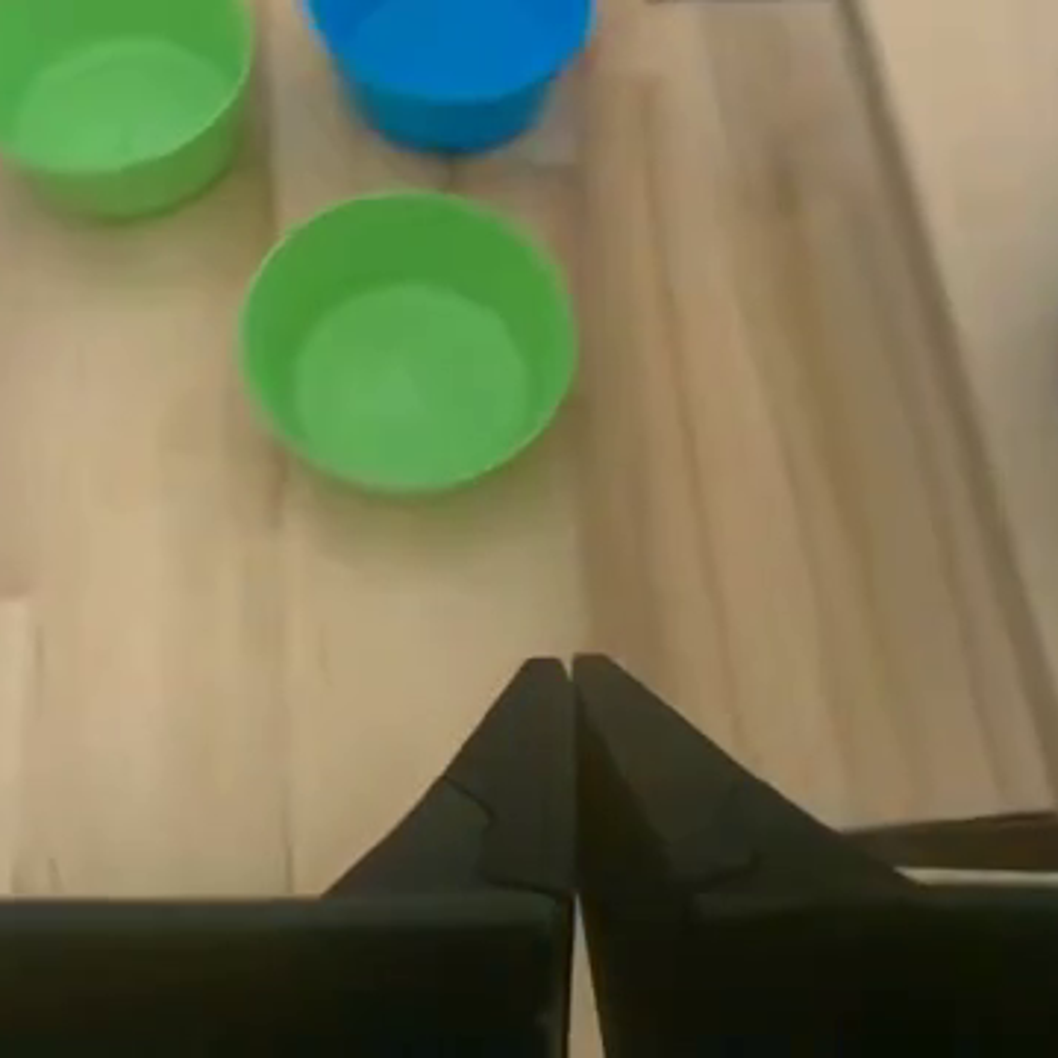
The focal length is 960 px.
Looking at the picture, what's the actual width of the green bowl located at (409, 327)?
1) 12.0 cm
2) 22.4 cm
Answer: 1) 12.0 cm
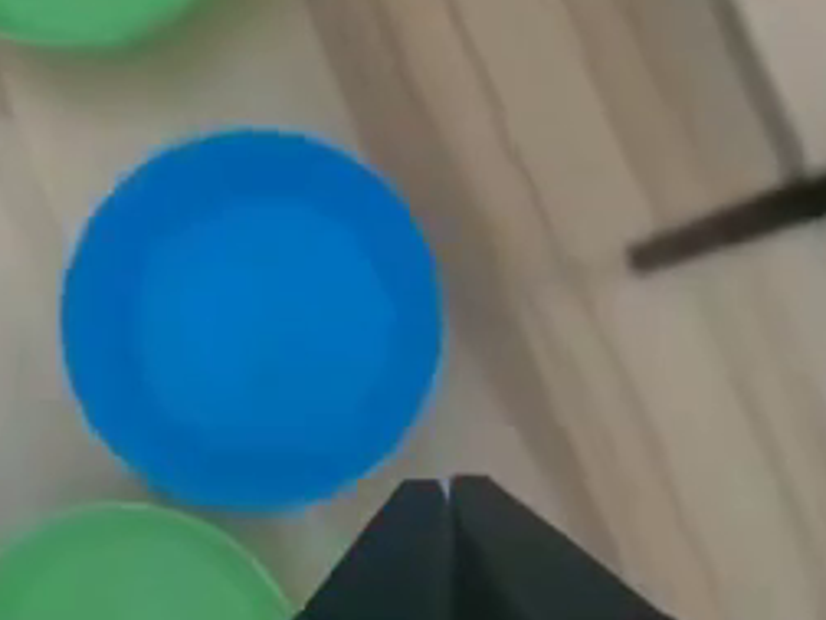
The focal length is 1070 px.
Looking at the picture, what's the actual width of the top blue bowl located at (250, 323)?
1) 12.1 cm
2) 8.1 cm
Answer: 1) 12.1 cm
